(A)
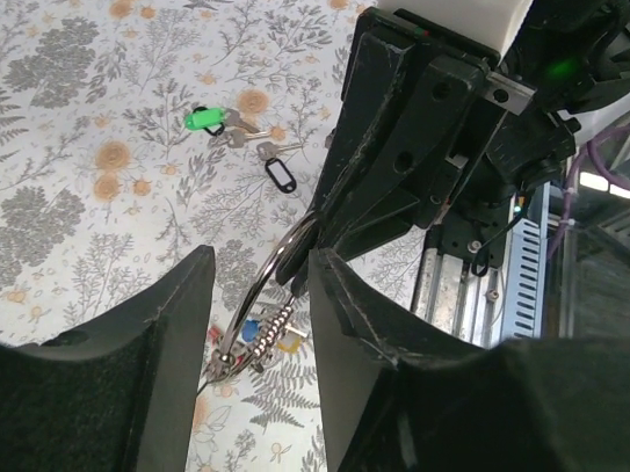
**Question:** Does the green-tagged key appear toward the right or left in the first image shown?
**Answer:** left

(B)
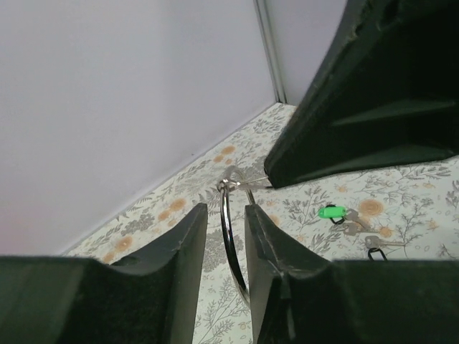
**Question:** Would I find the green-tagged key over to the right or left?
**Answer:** right

